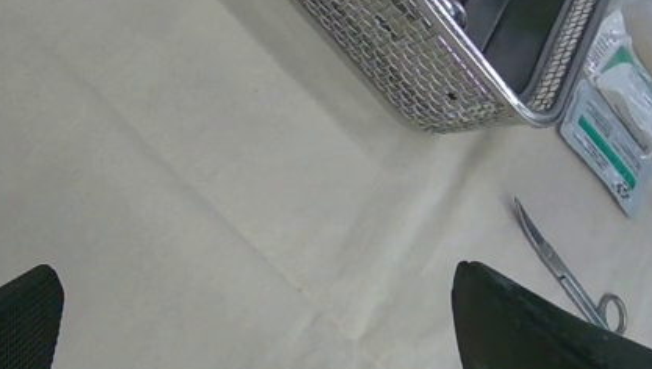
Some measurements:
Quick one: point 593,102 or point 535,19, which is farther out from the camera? Point 593,102.
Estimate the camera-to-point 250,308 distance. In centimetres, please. 28.5 centimeters.
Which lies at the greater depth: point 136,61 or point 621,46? Point 621,46.
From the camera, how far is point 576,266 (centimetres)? 43.3 centimeters.
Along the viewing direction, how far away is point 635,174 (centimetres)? 48.0 centimeters.
